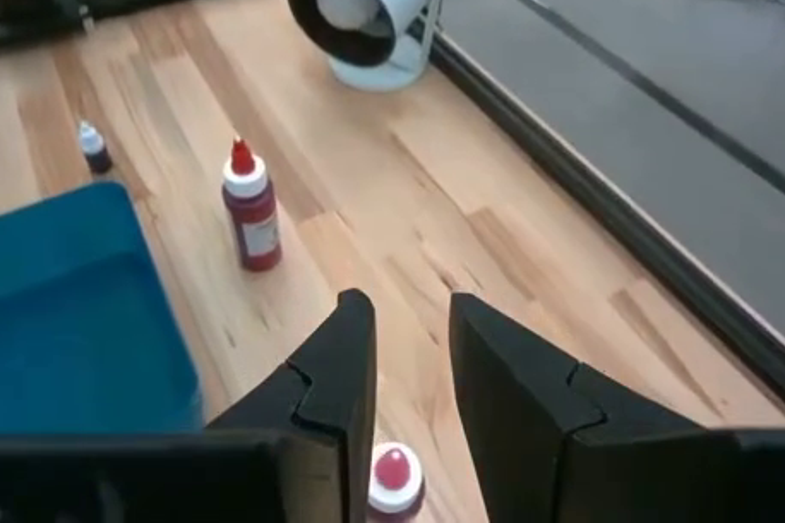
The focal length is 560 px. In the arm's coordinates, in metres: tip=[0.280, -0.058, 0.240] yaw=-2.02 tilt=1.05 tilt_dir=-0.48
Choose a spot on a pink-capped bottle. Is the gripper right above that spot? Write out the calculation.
Pink-capped bottle: at (393, 477)
Going straight down, the gripper lands: below the picture
Error right in the picture ≈ 0.013 m
Error up in the picture ≈ 0.012 m
Picture right, in the arm's axes = (cos(yaw), sin(yaw)) = (cos(-2.02), sin(-2.02)) = (-0.434, -0.901)
Picture up, in the arm's axes = (-sin(yaw), cos(yaw)) = (0.901, -0.434)
Move = error right * picture right + error up * picture up = 0.013 * (-0.434, -0.901) + 0.012 * (0.901, -0.434) = (0.005, -0.017) m
New position = tip + move = (0.280, -0.058) + (0.005, -0.017) = (0.285, -0.075) m
Length of the move = sqrt(0.005^2 + (-0.017)^2) = 0.018 m
Lined up (within 0.02 m)? 0.018 < 0.02, so yes
